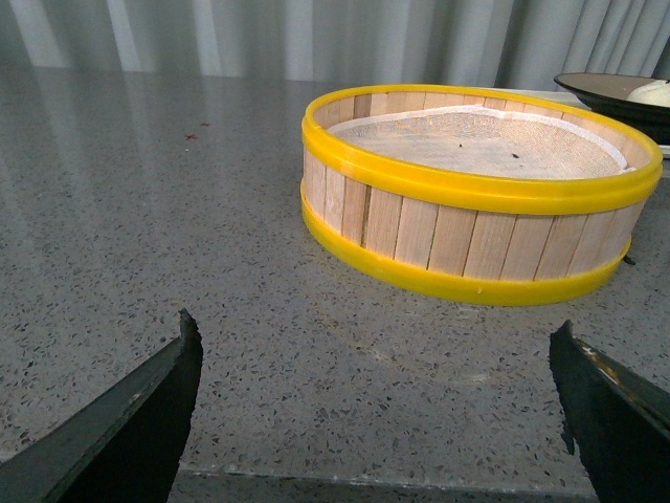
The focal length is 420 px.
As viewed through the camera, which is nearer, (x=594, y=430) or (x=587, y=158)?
(x=594, y=430)

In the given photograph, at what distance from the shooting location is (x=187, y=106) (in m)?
0.549

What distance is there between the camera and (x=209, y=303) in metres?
0.209

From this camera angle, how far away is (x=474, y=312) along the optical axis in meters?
0.212

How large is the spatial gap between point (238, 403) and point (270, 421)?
0.050 feet

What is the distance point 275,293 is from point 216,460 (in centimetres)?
9.3

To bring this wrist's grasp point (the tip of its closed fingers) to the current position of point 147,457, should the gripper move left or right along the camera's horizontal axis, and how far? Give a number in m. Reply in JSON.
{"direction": "left", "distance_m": 0.043}

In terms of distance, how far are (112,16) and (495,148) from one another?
66.1 cm

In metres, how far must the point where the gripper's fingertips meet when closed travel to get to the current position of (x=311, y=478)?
0.064

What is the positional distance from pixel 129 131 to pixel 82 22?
0.406 metres

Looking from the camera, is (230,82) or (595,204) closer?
(595,204)

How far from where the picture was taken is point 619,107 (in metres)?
0.348

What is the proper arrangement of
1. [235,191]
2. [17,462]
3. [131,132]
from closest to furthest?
1. [17,462]
2. [235,191]
3. [131,132]

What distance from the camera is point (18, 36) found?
695 mm

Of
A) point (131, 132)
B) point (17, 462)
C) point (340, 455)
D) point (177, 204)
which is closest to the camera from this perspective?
point (17, 462)

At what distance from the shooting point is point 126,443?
69 mm

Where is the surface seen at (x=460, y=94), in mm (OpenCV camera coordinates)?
(110, -143, 365)

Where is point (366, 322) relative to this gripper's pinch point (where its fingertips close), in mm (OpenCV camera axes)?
(7, 10, 101)

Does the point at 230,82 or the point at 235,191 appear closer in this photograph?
the point at 235,191

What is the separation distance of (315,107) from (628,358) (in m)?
0.232

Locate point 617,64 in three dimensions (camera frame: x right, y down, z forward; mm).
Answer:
(474, -324, 694)

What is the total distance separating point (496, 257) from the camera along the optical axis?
20.2 cm

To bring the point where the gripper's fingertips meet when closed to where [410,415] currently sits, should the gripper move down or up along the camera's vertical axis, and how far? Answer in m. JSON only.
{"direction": "down", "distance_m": 0.038}

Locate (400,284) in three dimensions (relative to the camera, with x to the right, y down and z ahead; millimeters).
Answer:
(35, 14, 226)

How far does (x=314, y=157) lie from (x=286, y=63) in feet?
1.856

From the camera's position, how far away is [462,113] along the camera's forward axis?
0.370 metres

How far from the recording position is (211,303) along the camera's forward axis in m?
0.209
